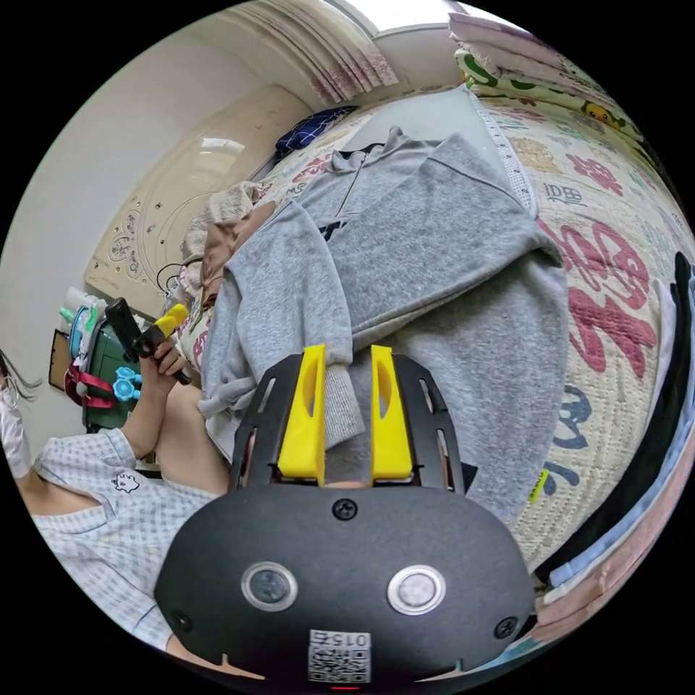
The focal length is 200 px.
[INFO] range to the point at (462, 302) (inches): 9.2
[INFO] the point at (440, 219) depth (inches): 10.8
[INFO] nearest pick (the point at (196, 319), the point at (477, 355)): point at (477, 355)
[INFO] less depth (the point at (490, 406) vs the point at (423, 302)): point at (490, 406)
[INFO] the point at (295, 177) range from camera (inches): 31.0
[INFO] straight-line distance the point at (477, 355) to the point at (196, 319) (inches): 37.2
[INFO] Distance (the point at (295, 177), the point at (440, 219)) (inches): 36.4
